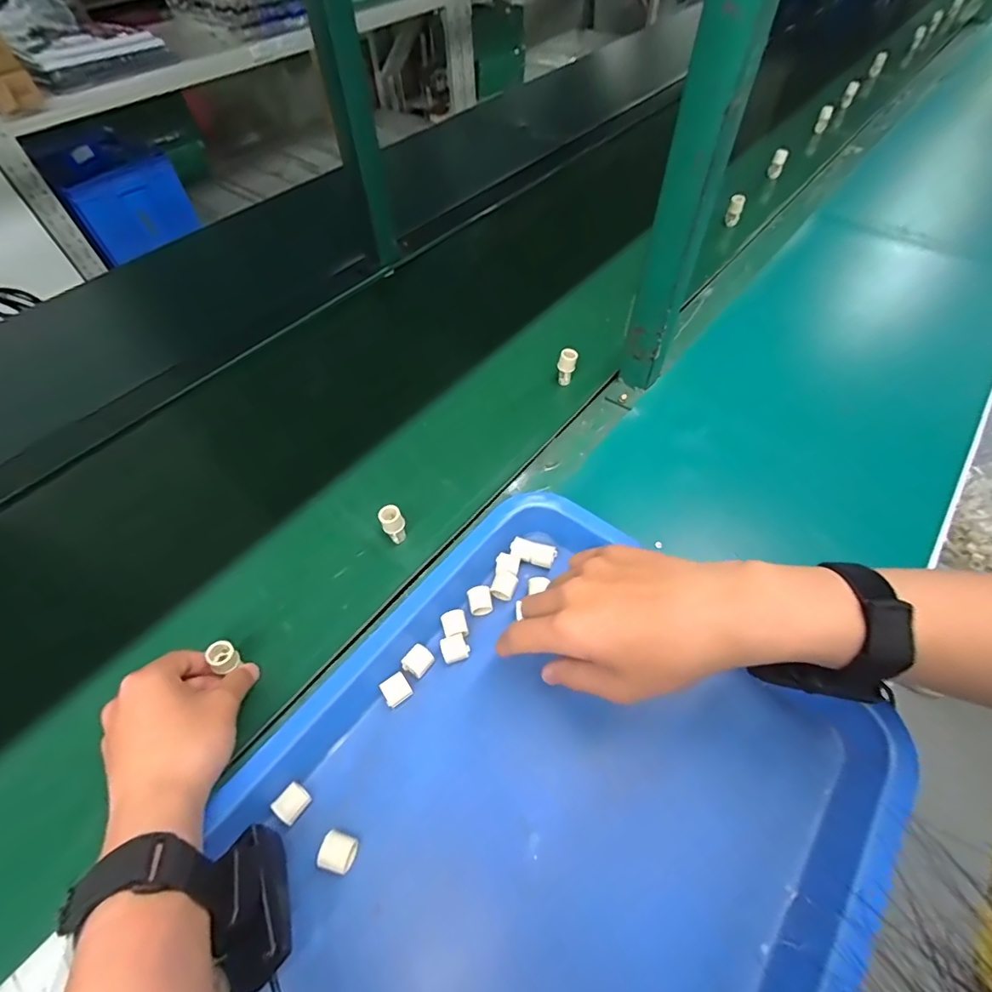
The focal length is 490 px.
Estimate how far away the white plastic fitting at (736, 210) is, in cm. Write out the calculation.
Edge pixels: (740, 193), (728, 228)
Physical size ≈ 5.9 cm
Apparent size = √((740 − 728)² + (228 − 193)²) = 37 px
Distance from the camera = focal length × physical size / apparent size = 490 × 5.9 / 37 = 78.1 cm
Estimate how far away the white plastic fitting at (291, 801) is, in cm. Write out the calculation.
Edge pixels: (305, 788), (277, 818)
Physical size ≈ 2.8 cm
Apparent size = √((305 − 277)² + (818 − 788)²) = 41 px
Distance from the camera = focal length × physical size / apparent size = 490 × 2.8 / 41 = 33.5 cm
